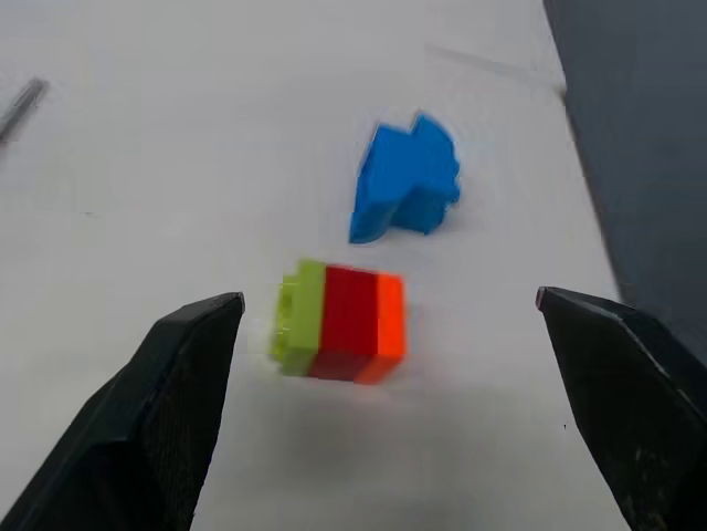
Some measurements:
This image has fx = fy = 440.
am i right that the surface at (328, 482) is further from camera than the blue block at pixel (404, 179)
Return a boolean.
False
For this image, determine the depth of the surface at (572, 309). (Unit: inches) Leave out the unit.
3.5
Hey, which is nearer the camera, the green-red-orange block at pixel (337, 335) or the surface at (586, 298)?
surface at (586, 298)
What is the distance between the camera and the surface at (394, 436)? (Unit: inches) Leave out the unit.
6.4
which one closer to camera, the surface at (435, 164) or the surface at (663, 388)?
surface at (663, 388)
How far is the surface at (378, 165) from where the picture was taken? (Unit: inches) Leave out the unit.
7.5
